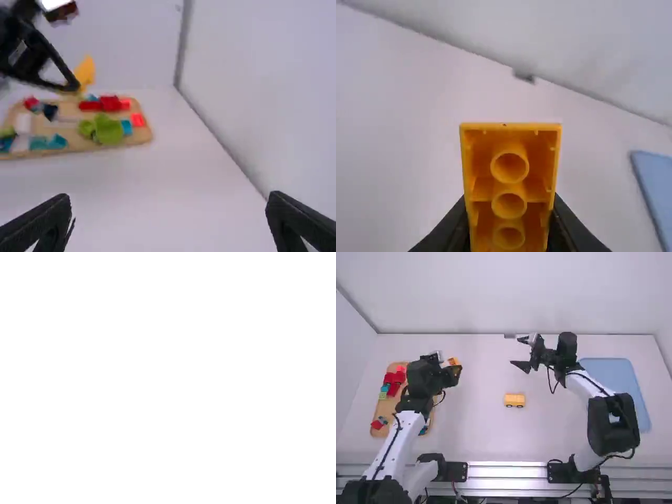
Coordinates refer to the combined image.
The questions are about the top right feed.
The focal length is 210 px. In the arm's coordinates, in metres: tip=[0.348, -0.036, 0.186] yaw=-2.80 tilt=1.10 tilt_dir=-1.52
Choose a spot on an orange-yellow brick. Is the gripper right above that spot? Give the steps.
Orange-yellow brick: at (511, 191)
Where the gripper would land: (509, 202)
Offset right in the picture ~ -0.011 m
Offset up in the picture ~ -0.001 m
Picture right, in the arm's axes = (cos(yaw), sin(yaw)) = (cos(-2.80), sin(-2.80)) = (-0.942, -0.335)
Picture up, in the arm's axes = (-sin(yaw), cos(yaw)) = (0.335, -0.942)
Move = offset right * picture right + offset up * picture up = -0.011 * (-0.942, -0.335) + (-0.001) * (0.335, -0.942) = (0.010, 0.005) m
Goal = tip + move = (0.348, -0.036) + (0.010, 0.005) = (0.358, -0.031) m
Distance to move = sqrt(0.010**2 + 0.005**2) = 0.011 m
Lined up (within 0.02 m)? 0.011 < 0.02, so yes
